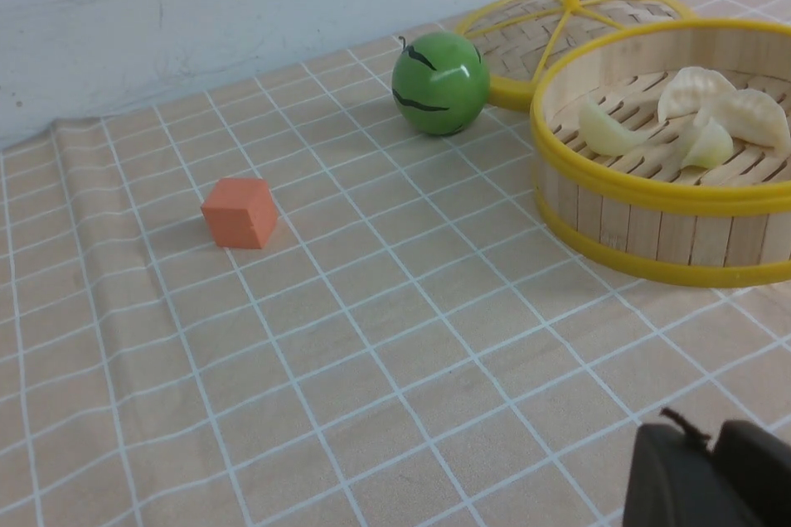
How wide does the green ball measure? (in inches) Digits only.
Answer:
3.0
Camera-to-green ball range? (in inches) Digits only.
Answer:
21.9
